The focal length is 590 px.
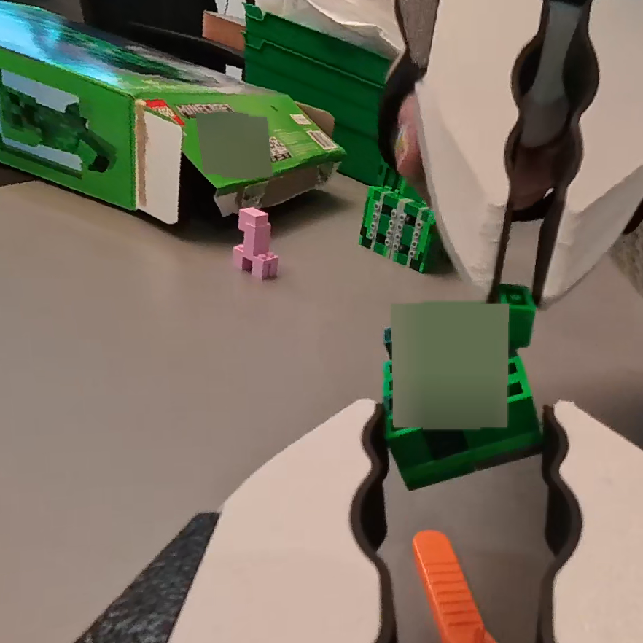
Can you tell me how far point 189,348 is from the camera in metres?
0.33

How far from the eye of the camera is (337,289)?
1.439ft

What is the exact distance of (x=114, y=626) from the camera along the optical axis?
0.249 feet

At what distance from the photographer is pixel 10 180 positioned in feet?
1.64

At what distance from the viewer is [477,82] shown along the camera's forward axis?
0.499ft

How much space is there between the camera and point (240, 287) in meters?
0.41

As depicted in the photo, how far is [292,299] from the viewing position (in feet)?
1.34

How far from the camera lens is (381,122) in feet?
0.72

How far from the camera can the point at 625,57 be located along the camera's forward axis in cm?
14.9
